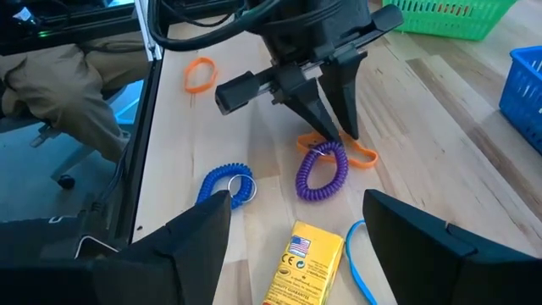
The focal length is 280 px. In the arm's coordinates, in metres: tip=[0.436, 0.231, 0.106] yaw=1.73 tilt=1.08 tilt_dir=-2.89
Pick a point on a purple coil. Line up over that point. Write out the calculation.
Purple coil: at (309, 194)
Where the gripper would land: (318, 274)
Offset right in the image: about -0.002 m
Offset up in the image: about 0.066 m
Image right, in the arm's axes = (cos(yaw), sin(yaw)) = (cos(1.73), sin(1.73)) = (-0.159, 0.987)
Image up, in the arm's axes = (-sin(yaw), cos(yaw)) = (-0.987, -0.159)
Move = offset right * image right + offset up * image up = -0.002 * (-0.159, 0.987) + 0.066 * (-0.987, -0.159) = (-0.065, -0.012) m
Goal = tip + move = (0.436, 0.231) + (-0.065, -0.012) = (0.371, 0.219) m
Distance to move = sqrt((-0.065)^2 + (-0.012)^2) = 0.066 m
Lined up before moving (within 0.02 m)? 0.066 >= 0.02, so no
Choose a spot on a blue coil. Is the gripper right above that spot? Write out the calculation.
Blue coil: at (235, 169)
Where the gripper would land: (318, 274)
Offset right in the image: about -0.066 m
Offset up in the image: about 0.096 m
Image right, in the arm's axes = (cos(yaw), sin(yaw)) = (cos(1.73), sin(1.73)) = (-0.159, 0.987)
Image up, in the arm's axes = (-sin(yaw), cos(yaw)) = (-0.987, -0.159)
Move = offset right * image right + offset up * image up = -0.066 * (-0.159, 0.987) + 0.096 * (-0.987, -0.159) = (-0.084, -0.080) m
Goal = tip + move = (0.436, 0.231) + (-0.084, -0.080) = (0.352, 0.151) m
Distance to move = sqrt((-0.084)^2 + (-0.080)^2) = 0.116 m
Lined up (within 0.02 m)? 0.116 >= 0.02, so no
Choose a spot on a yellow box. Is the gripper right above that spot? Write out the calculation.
Yellow box: at (303, 278)
Where the gripper would land: (318, 274)
Offset right in the image: about -0.009 m
Offset up in the image: about -0.002 m
Image right, in the arm's axes = (cos(yaw), sin(yaw)) = (cos(1.73), sin(1.73)) = (-0.159, 0.987)
Image up, in the arm's axes = (-sin(yaw), cos(yaw)) = (-0.987, -0.159)
Move = offset right * image right + offset up * image up = -0.009 * (-0.159, 0.987) + (-0.002) * (-0.987, -0.159) = (0.003, -0.009) m
Goal = tip + move = (0.436, 0.231) + (0.003, -0.009) = (0.439, 0.222) m
Distance to move = sqrt(0.003^2 + (-0.009)^2) = 0.009 m
Lined up (within 0.02 m)? 0.009 < 0.02, so yes
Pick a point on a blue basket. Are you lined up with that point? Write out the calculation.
Blue basket: at (520, 104)
Where the gripper would land: (318, 274)
Offset right in the image: about 0.194 m
Offset up in the image: about 0.134 m
Image right, in the arm's axes = (cos(yaw), sin(yaw)) = (cos(1.73), sin(1.73)) = (-0.159, 0.987)
Image up, in the arm's axes = (-sin(yaw), cos(yaw)) = (-0.987, -0.159)
Move = offset right * image right + offset up * image up = 0.194 * (-0.159, 0.987) + 0.134 * (-0.987, -0.159) = (-0.163, 0.170) m
Goal = tip + move = (0.436, 0.231) + (-0.163, 0.170) = (0.273, 0.401) m
Distance to move = sqrt((-0.163)^2 + 0.170^2) = 0.236 m
Lined up (within 0.02 m)? 0.236 >= 0.02, so no
